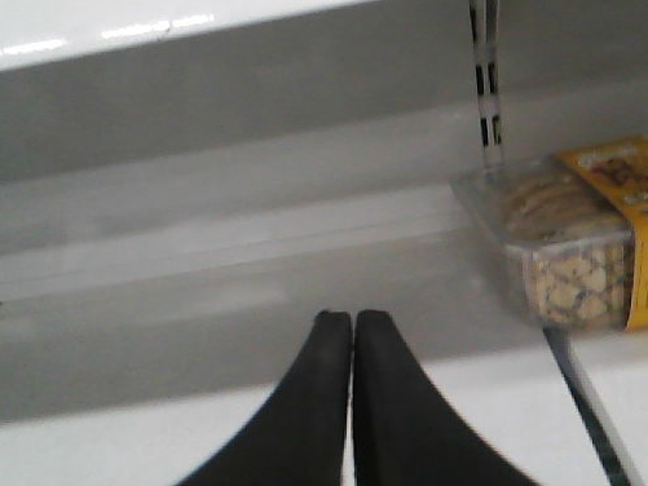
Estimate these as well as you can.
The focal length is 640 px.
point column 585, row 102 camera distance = 56.9 cm
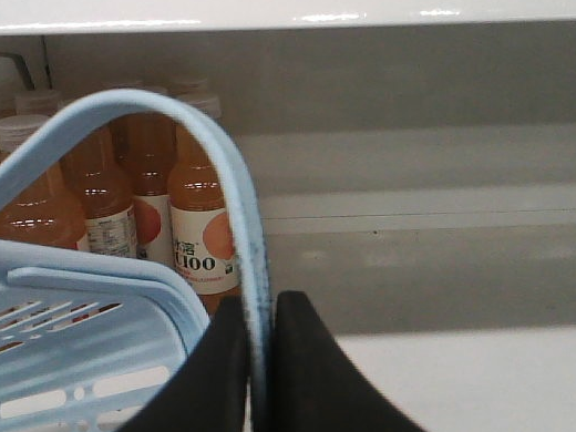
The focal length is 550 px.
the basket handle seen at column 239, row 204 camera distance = 11.0 cm
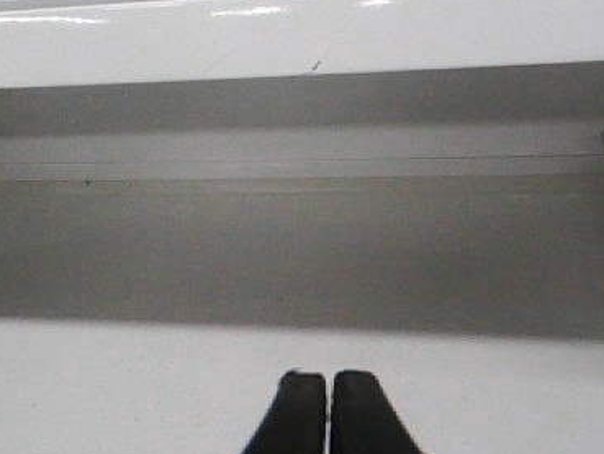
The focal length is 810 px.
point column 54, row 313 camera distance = 64.8 cm
